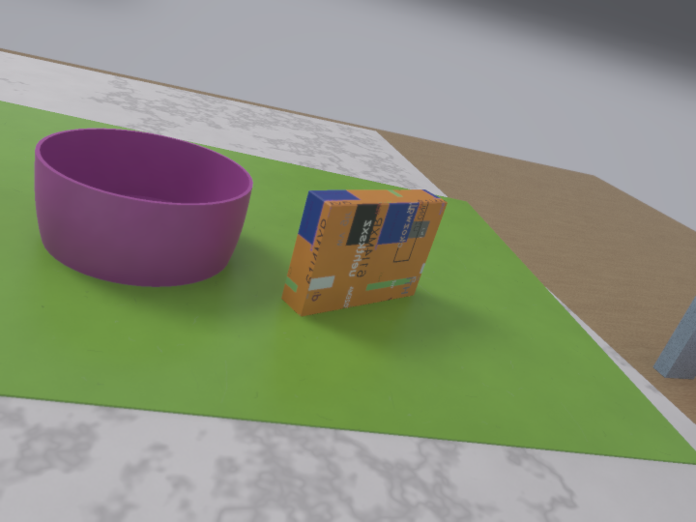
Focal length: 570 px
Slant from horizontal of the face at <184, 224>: 89°
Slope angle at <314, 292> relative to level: 90°
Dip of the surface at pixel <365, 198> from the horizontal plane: 1°
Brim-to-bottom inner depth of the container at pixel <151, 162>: 1.9 inches
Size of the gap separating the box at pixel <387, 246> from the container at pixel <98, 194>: 1.6 inches
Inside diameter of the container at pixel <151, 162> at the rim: 4.9 inches
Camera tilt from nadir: 66°
